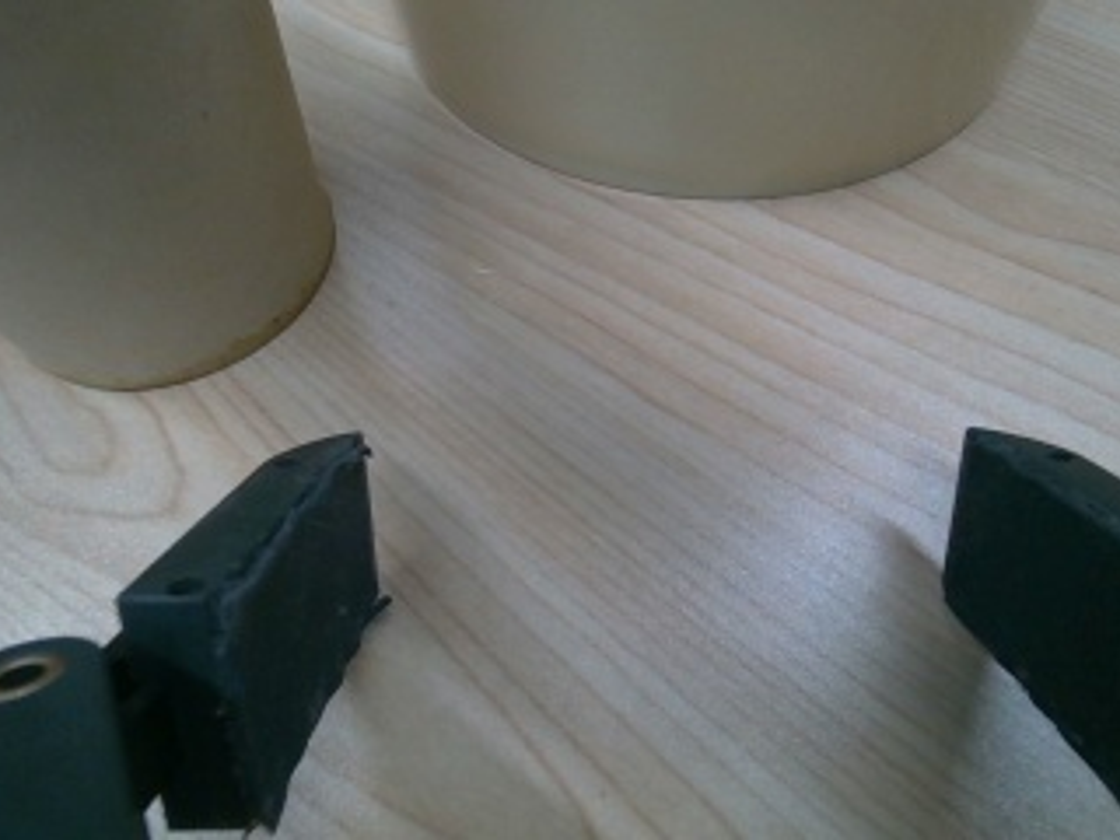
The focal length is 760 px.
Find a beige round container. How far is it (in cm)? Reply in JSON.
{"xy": [680, 96], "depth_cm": 12.0}
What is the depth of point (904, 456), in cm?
11.2
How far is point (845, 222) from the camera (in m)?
0.14
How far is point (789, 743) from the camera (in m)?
0.09
